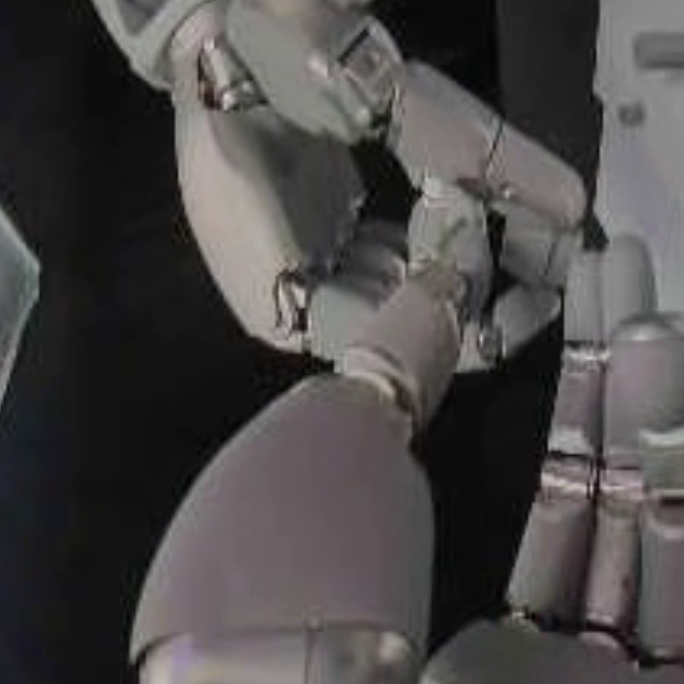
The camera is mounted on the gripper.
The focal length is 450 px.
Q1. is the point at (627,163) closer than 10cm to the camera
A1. No.

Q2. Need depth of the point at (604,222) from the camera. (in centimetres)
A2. 35.6cm.

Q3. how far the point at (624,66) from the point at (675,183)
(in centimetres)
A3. 8.0cm.

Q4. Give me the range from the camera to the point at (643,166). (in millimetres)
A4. 257mm.

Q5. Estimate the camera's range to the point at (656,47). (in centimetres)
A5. 15.7cm.

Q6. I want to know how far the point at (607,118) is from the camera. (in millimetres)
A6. 304mm.

